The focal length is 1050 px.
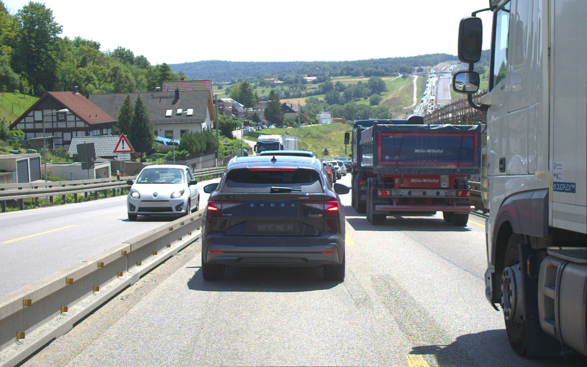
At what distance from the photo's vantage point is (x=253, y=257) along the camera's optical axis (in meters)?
12.2

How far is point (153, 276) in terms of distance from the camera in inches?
558

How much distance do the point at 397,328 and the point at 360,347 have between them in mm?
1159

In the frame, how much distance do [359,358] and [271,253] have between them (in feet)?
13.6

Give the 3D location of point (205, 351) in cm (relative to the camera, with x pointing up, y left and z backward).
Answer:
(-137, 69, -839)

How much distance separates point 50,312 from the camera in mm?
8914

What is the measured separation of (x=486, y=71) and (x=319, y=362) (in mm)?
2819

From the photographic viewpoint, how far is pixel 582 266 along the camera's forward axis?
664 centimetres

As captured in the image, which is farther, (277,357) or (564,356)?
(277,357)

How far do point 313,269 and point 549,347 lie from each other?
5579 millimetres

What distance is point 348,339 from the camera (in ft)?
29.9

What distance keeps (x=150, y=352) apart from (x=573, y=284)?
3.41 meters

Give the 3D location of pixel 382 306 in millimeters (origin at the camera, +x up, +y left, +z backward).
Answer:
(-1345, -972, -11190)

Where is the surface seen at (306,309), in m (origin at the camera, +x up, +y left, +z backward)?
(-1.35, -0.16, -10.99)

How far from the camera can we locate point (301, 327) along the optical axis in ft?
31.9

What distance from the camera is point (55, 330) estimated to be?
8.82 meters

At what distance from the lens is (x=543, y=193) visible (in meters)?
7.37

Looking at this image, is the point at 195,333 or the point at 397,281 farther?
the point at 397,281

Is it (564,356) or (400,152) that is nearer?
(564,356)

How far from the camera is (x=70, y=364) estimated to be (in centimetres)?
802

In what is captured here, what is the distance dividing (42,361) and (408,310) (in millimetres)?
4224

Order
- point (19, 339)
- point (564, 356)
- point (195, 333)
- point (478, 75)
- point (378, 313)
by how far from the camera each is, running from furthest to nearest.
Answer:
point (378, 313) > point (195, 333) > point (478, 75) > point (19, 339) > point (564, 356)

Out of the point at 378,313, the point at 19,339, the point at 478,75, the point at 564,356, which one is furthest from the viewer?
the point at 378,313
